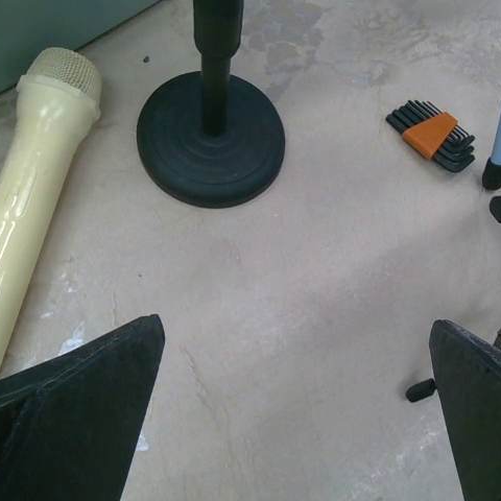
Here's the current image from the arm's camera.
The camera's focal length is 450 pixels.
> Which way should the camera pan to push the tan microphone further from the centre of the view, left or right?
Right.
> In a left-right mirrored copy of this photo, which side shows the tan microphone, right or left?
Right.
